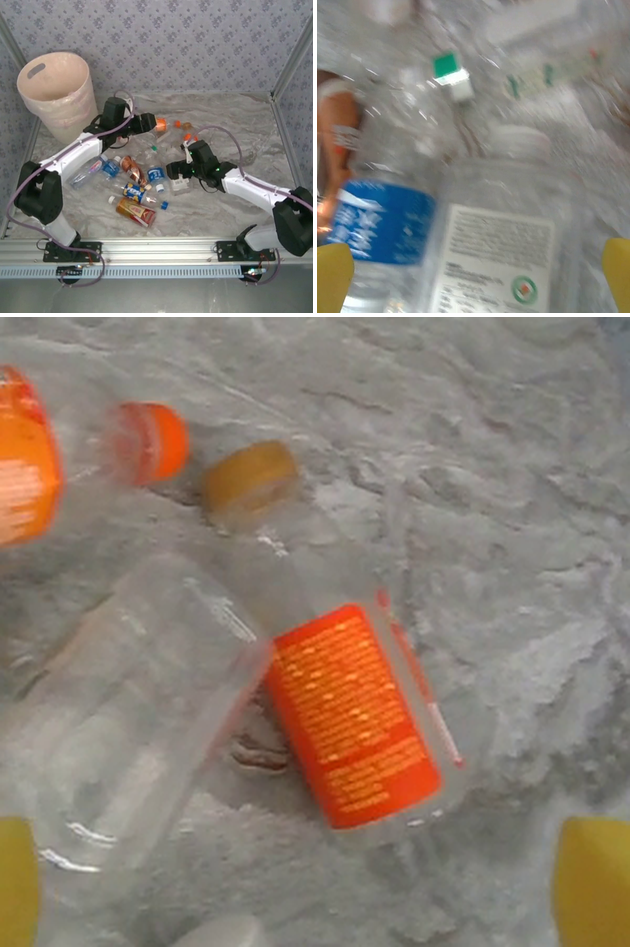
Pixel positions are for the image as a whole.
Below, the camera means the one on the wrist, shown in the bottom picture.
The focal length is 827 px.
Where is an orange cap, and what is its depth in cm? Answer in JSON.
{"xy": [162, 442], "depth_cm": 30.8}
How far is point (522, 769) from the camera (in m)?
0.431
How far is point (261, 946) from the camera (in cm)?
26.0
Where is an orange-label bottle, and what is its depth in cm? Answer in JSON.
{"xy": [358, 711], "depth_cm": 30.2}
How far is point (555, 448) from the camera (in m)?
0.554
